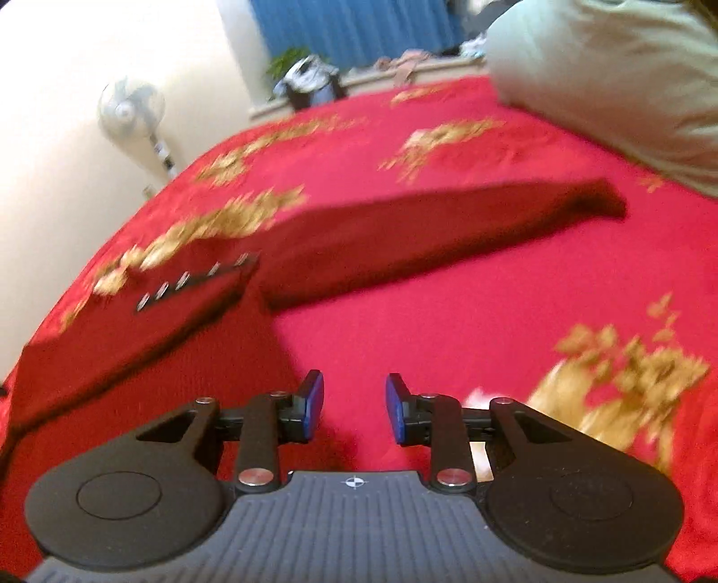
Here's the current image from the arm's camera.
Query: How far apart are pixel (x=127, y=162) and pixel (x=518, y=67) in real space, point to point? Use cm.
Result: 212.7cm.
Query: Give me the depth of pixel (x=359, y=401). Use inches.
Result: 8.4in.
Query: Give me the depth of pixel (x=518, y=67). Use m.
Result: 0.525m.
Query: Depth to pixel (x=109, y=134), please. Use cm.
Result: 142.9cm.
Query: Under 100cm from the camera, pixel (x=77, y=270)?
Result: No.
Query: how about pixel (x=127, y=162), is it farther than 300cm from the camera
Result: No.
